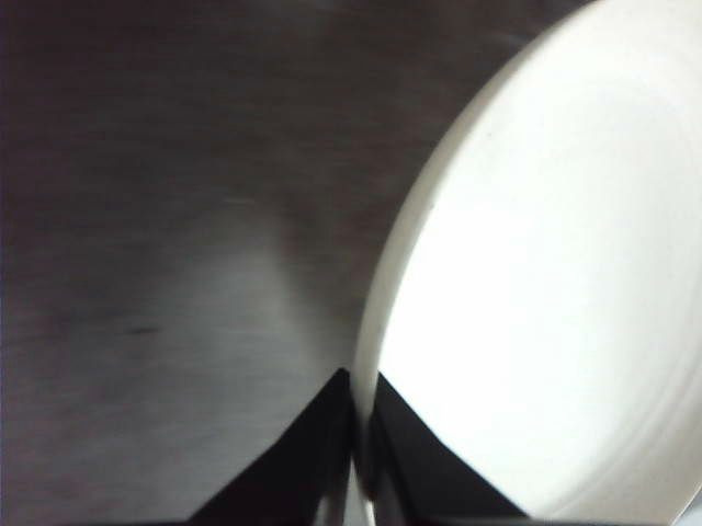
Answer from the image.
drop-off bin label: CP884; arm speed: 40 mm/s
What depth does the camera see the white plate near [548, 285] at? That's 0.167 metres.
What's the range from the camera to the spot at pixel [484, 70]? Close to 0.189 metres.
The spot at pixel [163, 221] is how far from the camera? The depth is 0.151 metres.
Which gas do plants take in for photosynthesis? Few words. Carbon dioxide
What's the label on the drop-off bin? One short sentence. The drop-off bin label is CP884.
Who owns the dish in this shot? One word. Unknown
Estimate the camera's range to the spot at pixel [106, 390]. About 0.158 metres.
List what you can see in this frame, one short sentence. A round white dish, a dark surface under it, and black gripper fingers at the bottom edge.
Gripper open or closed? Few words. Looks closed on the rim
